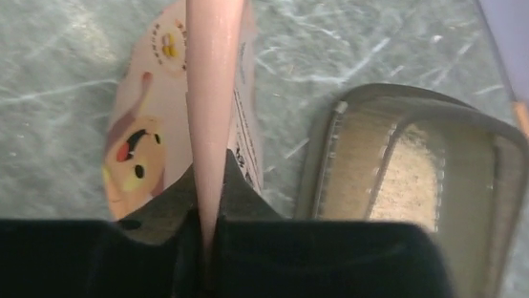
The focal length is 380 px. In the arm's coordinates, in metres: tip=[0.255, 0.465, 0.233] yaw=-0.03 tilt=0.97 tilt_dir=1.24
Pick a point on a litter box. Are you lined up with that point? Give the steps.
Litter box: at (482, 197)
Going straight down, the gripper lands at: (136, 136)
Gap right in the image ≈ 0.406 m
Gap up in the image ≈ -0.079 m
Image right, in the arm's axes = (cos(yaw), sin(yaw)) = (cos(-0.03), sin(-0.03)) = (1.000, -0.030)
Image up, in the arm's axes = (-sin(yaw), cos(yaw)) = (0.030, 1.000)
Move = gap right * image right + gap up * image up = 0.406 * (1.000, -0.030) + (-0.079) * (0.030, 1.000) = (0.404, -0.091) m
Goal = tip + move = (0.255, 0.465) + (0.404, -0.091) = (0.659, 0.374) m
Distance to move = sqrt(0.404^2 + (-0.091)^2) = 0.414 m
Lined up (within 0.02 m)? 0.414 >= 0.02, so no
